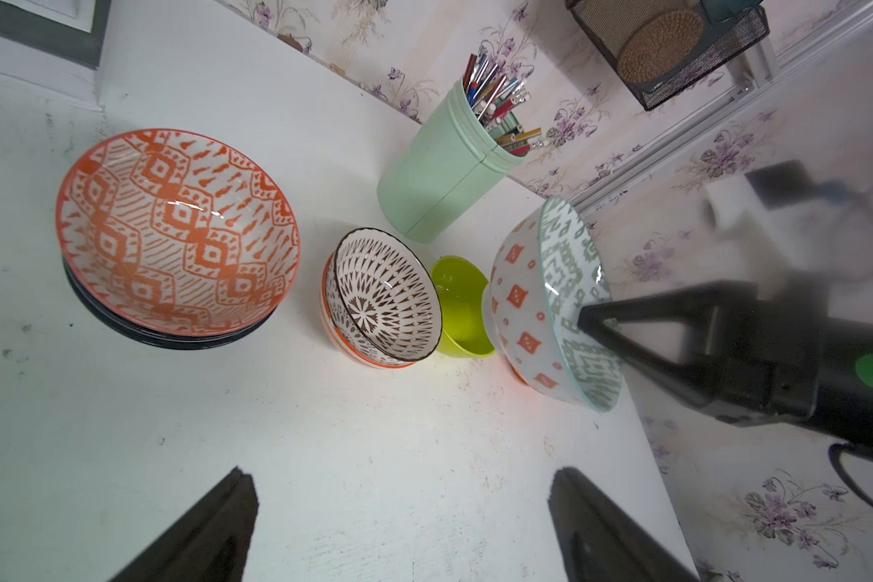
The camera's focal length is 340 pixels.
Moving straight along its axis, the tool tip reaches the level of the black-and-white bowl located at (x=380, y=296) after 8.9 inches.
The off-center distance of the pen cup located at (x=446, y=170) from the gripper centerline is 1.6 inches right.
Ignoring sideways offset, the orange-and-white bowl located at (x=177, y=233) is ahead of the fingertips along the gripper's axis by 6.2 inches.
